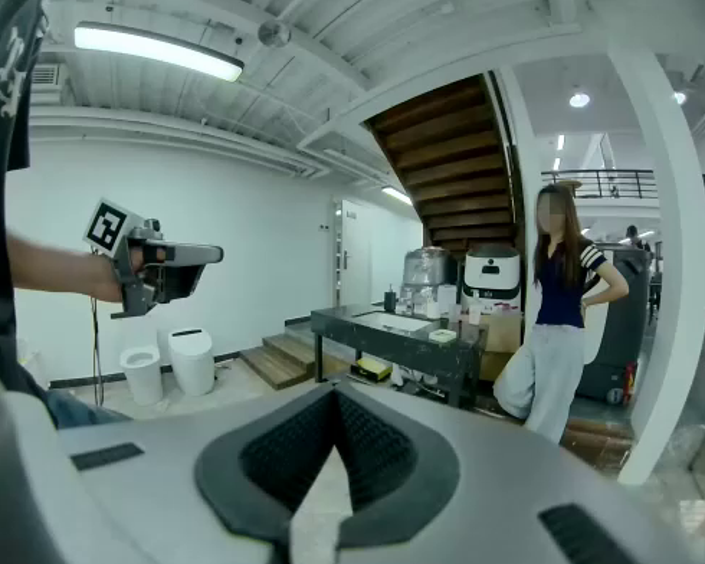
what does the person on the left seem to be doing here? They seem to be holding up a hand-held gripper device with a square black-and-white marker on it.
Estimate depth: the surface at [210, 134]. Measure in m. Return JSON. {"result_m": 1.74}
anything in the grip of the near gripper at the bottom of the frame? nothing, it's empty
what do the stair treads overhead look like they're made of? They look like dark brown wood.
From this vantage point, how far off is the spot near [442, 337]? Measure in m. Return JSON. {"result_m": 0.93}
